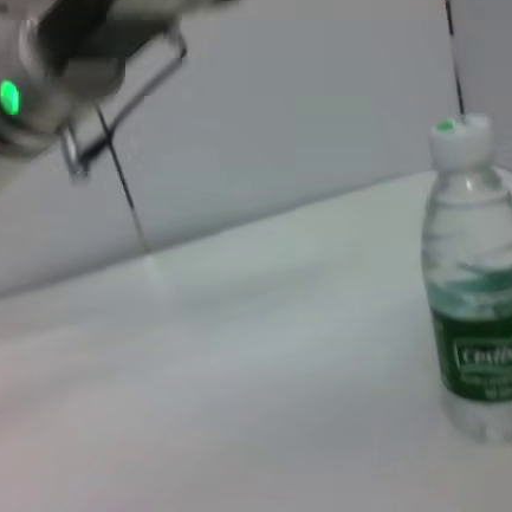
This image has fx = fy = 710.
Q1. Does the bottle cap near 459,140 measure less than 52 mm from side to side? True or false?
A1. True

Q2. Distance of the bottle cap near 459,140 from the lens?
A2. 35.5 cm

